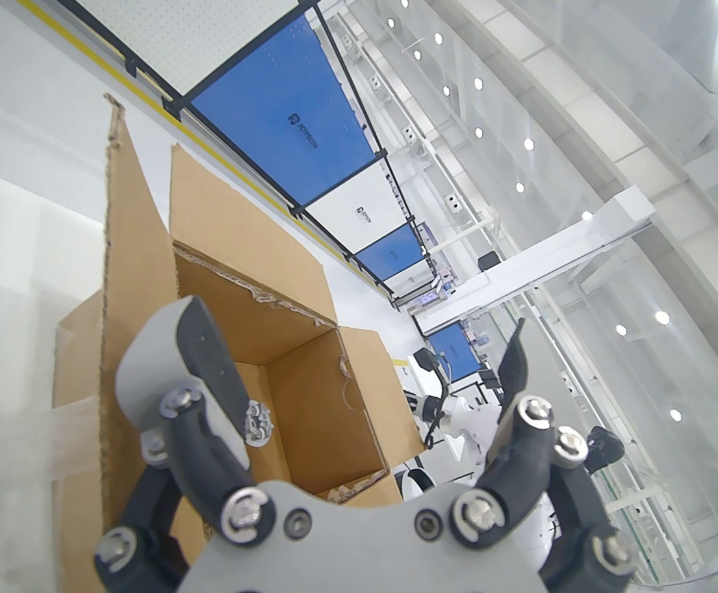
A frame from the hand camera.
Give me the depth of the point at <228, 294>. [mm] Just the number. 333
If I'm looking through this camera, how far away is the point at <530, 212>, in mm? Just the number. 6542
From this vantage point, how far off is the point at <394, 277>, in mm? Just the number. 5417
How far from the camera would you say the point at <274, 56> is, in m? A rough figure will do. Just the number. 2.01
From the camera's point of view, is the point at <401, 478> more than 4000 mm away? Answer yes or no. No
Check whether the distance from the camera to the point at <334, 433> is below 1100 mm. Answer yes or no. Yes
